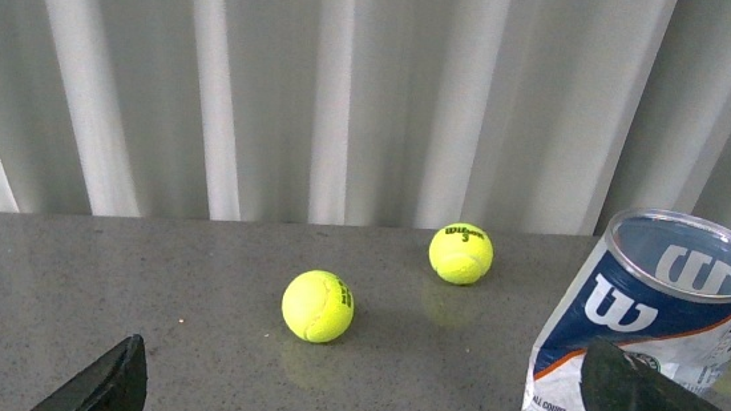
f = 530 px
Measured at the fingertips, my distance to the tennis can located at x=614, y=307 is 9.6 in.
